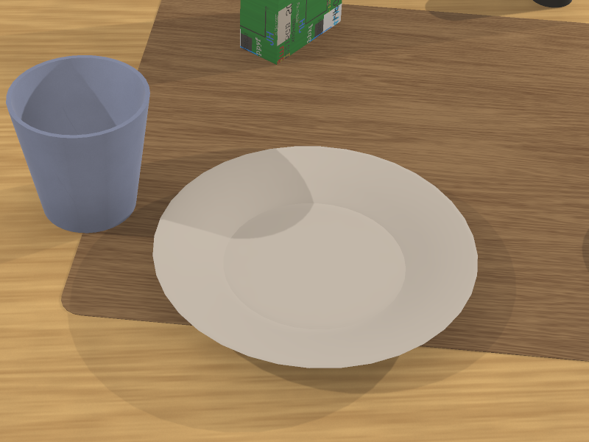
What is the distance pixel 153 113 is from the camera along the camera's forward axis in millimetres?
876

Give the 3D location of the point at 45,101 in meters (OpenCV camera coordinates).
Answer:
(-0.165, -0.079, 0.773)

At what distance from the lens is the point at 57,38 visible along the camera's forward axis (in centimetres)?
94.8

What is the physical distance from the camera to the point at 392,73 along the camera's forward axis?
3.042ft

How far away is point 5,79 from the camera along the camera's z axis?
0.90 metres

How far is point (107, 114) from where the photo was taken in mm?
790

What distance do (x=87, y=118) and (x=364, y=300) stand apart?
0.751 feet

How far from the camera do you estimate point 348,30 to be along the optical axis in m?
0.97

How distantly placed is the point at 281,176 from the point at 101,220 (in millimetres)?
128

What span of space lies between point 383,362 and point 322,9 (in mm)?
360

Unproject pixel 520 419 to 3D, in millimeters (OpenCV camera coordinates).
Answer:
(130, 114, 669)

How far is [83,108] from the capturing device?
2.590 feet

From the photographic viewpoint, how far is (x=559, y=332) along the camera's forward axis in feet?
2.37

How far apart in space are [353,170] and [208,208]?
107 millimetres

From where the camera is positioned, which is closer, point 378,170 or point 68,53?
point 378,170

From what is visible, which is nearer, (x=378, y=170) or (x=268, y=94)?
(x=378, y=170)

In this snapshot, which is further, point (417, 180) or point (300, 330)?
point (417, 180)
